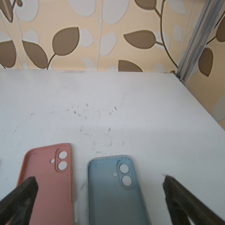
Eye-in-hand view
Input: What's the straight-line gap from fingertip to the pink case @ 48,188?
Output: 121mm.
